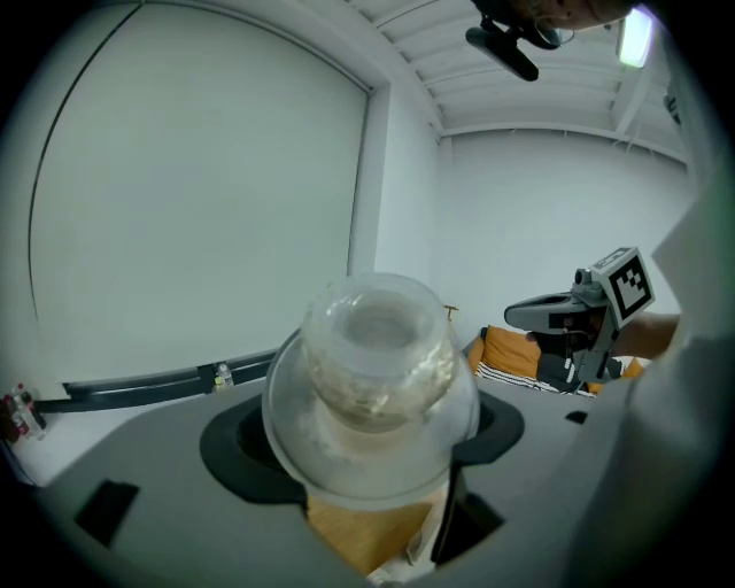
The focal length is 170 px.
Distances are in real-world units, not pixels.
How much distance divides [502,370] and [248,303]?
1.95 m

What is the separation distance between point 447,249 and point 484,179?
0.91 metres

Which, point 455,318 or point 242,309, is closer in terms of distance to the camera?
point 242,309

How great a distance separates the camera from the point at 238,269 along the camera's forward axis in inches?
26.88

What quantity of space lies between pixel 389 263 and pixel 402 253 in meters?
0.19

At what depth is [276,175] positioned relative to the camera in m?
0.71

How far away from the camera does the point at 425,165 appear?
1.45 m

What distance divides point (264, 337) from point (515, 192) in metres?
2.47

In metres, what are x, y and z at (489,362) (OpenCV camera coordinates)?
(1.114, 0.643, 1.328)

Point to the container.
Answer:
[373,368]

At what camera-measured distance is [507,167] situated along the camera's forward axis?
51.68 inches

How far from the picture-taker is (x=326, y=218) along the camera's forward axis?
3.301ft

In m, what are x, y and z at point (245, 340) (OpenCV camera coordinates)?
(-0.611, 0.243, 0.748)

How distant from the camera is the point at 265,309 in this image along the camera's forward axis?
0.81 meters

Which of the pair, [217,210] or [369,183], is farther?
[369,183]

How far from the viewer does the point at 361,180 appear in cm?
112.6

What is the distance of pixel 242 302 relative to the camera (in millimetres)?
721

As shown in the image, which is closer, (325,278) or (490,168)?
(325,278)
